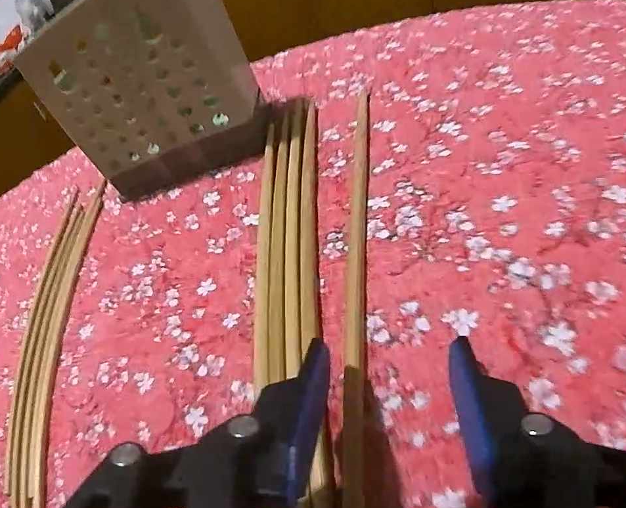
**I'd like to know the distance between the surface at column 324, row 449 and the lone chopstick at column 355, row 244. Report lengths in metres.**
0.088

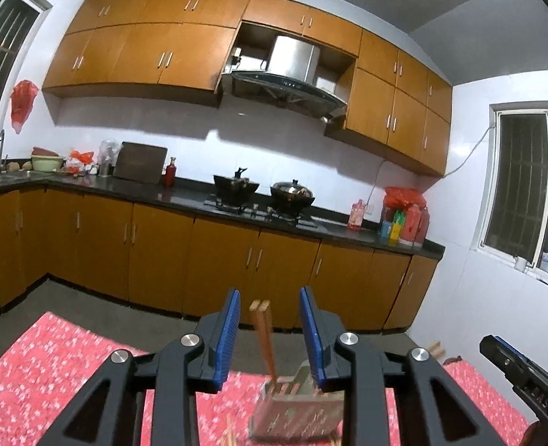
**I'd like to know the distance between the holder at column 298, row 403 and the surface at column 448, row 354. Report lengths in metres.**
1.893

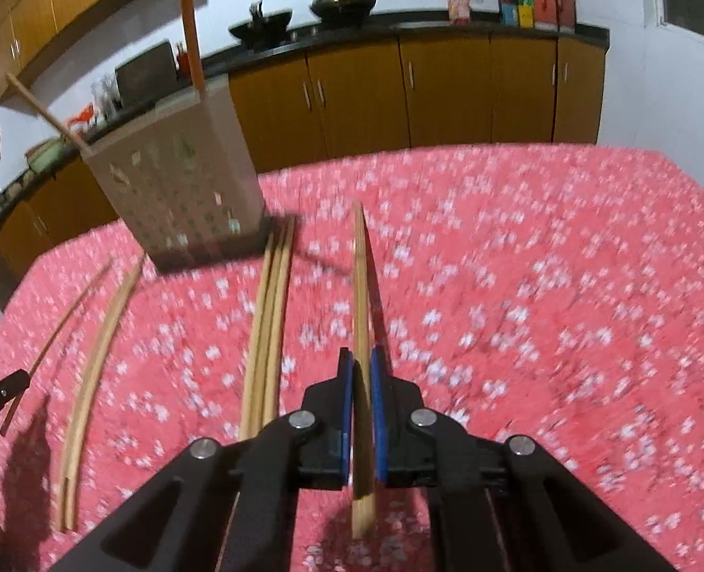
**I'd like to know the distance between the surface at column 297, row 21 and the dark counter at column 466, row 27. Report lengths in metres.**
0.905

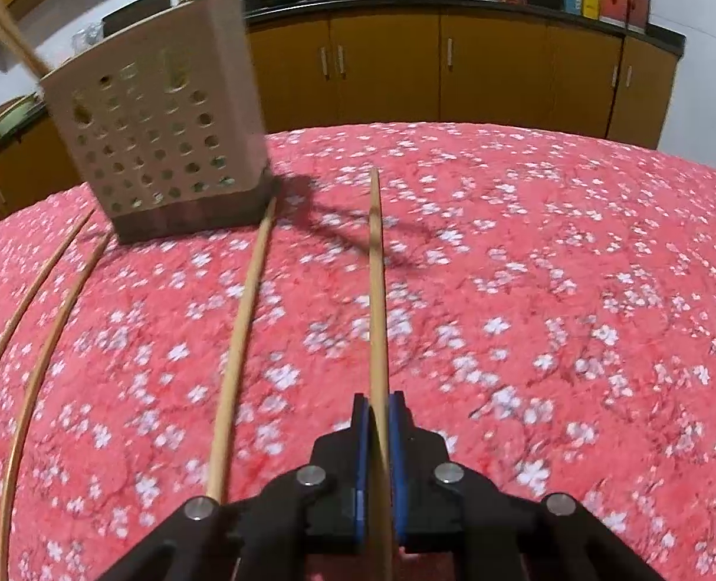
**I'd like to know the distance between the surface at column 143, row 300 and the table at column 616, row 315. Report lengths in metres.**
0.255

